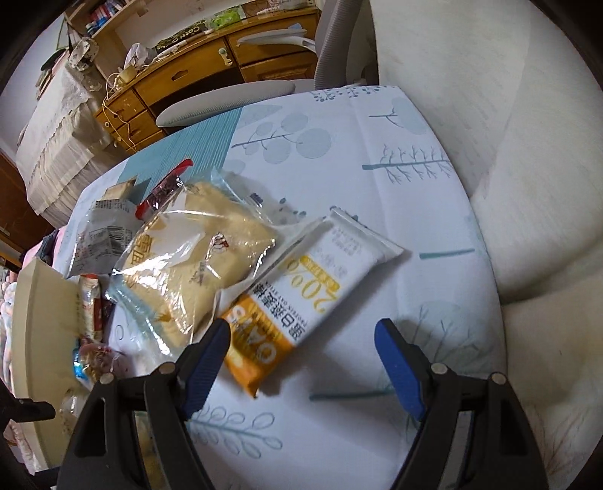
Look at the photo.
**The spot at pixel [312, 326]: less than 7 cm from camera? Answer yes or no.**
No

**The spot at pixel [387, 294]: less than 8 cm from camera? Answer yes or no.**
No

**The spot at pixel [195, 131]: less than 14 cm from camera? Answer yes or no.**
No

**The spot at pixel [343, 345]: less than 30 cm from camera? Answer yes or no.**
Yes

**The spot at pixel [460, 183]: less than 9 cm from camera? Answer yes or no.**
No

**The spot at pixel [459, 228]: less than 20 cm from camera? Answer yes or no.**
Yes

